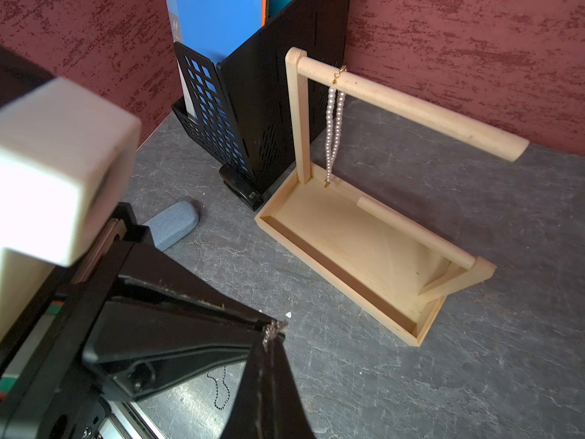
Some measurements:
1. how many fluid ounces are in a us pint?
16 fluid ounces
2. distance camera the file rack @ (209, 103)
34.2 cm
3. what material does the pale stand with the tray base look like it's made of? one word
wood
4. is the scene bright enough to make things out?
yes, the lighting is a bit soft but everything on the tabletop is easy to see.
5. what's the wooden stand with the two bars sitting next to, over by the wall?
it's next to a black holder with holes in its sides.
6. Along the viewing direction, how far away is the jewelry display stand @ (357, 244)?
44.7 cm
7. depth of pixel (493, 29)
40.1 cm
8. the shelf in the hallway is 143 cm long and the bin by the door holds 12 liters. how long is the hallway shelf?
143 cm
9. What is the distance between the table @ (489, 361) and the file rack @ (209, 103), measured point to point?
51.6 cm
